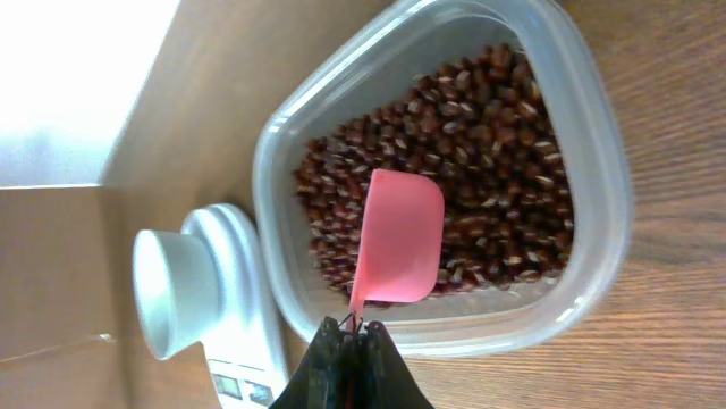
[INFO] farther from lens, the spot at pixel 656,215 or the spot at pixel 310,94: the spot at pixel 310,94
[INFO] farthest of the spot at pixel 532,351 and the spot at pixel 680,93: the spot at pixel 532,351
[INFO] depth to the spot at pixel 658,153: 0.13m
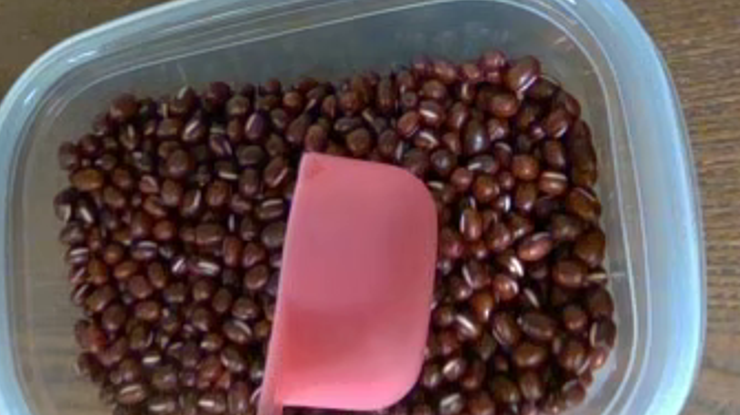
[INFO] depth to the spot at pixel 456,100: 0.18m
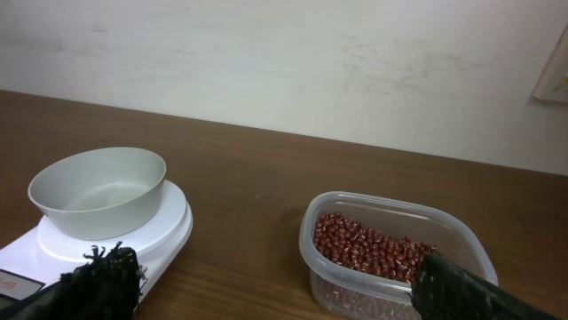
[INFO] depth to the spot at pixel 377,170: 0.52m
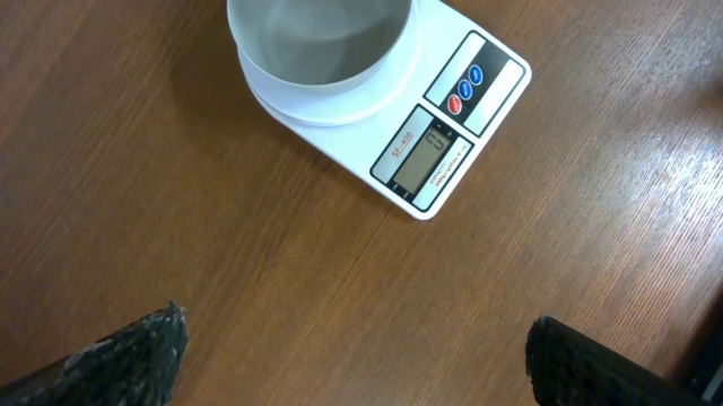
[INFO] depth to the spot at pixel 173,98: 0.33m
